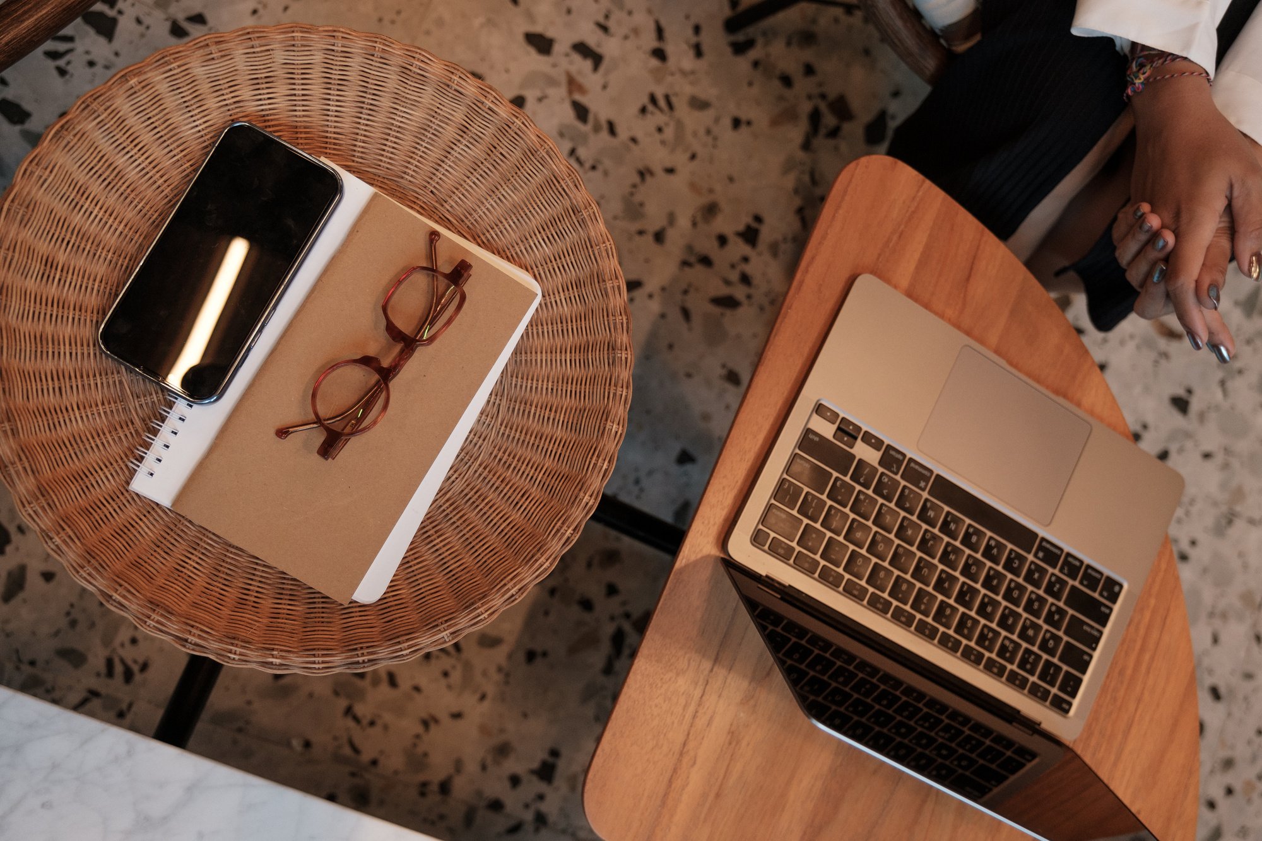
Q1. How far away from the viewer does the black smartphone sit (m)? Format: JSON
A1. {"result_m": 0.607}

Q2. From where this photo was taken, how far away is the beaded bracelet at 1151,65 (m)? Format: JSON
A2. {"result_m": 0.709}

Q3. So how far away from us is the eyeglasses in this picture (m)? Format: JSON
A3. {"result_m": 0.613}

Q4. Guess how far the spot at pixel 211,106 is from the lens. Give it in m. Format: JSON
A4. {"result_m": 0.633}

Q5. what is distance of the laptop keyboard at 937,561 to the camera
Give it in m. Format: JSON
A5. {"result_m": 0.663}

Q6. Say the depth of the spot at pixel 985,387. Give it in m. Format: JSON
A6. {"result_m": 0.678}

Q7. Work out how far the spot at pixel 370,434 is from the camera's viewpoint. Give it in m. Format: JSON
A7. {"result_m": 0.621}

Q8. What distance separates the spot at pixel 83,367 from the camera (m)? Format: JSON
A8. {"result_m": 0.617}

